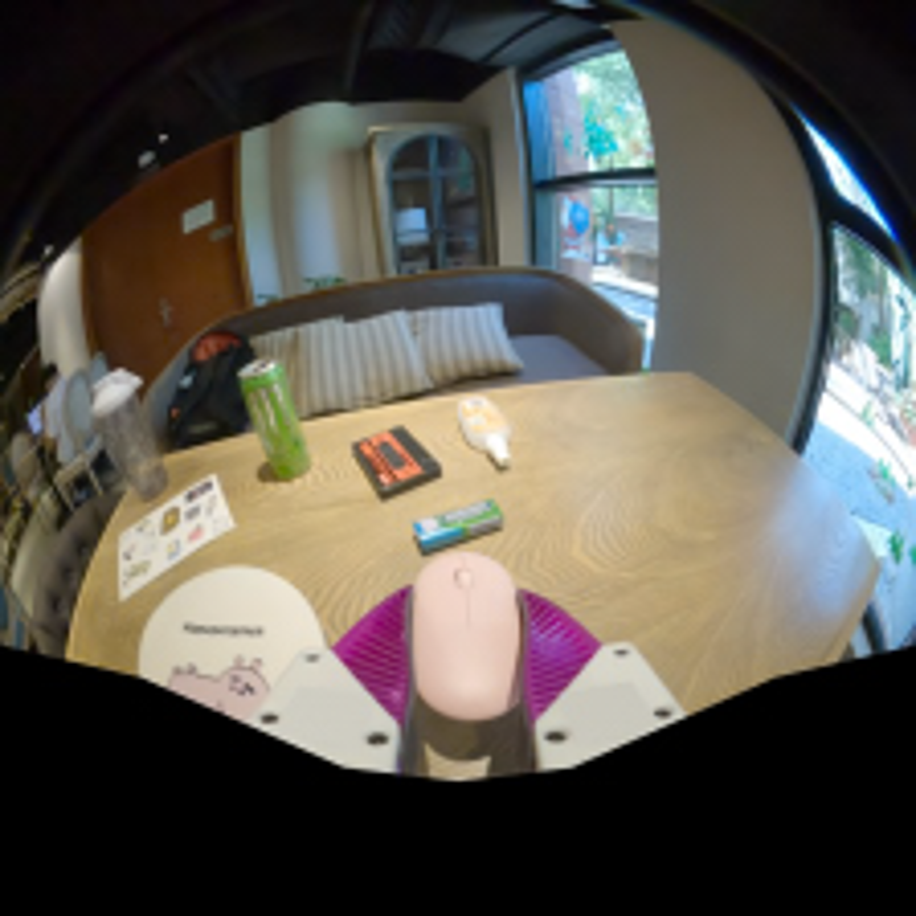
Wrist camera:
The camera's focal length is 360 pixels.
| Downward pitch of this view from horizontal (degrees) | 36 |
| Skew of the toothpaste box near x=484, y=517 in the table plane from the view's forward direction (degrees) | 69 |
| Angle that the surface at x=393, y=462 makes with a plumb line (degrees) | 89 |
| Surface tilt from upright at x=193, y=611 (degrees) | 90 |
